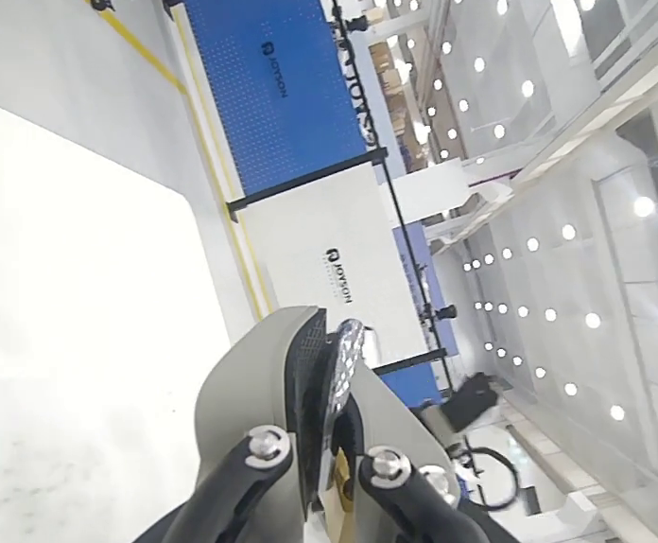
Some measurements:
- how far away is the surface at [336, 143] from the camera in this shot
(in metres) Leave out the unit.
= 3.394
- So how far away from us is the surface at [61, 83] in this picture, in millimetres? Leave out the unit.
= 1782
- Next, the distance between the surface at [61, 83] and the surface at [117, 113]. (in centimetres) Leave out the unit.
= 38.5
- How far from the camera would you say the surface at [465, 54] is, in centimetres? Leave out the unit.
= 698.0
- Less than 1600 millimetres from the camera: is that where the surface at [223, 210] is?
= No
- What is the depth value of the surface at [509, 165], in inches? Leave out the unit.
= 243.1
